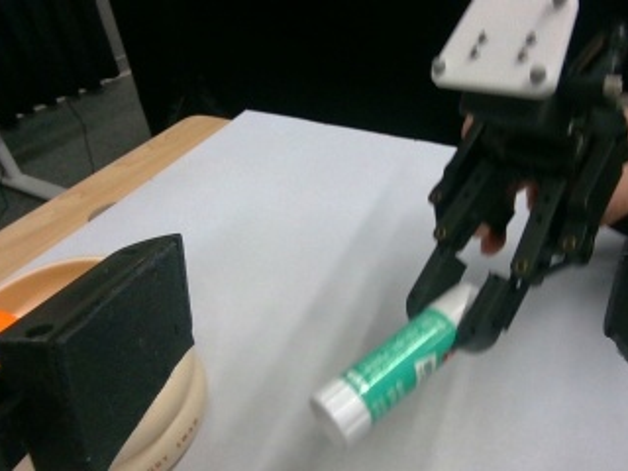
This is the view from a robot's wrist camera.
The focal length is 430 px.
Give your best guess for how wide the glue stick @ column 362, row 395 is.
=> 22mm
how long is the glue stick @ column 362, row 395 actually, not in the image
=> 79mm
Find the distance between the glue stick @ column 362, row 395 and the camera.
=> 175mm
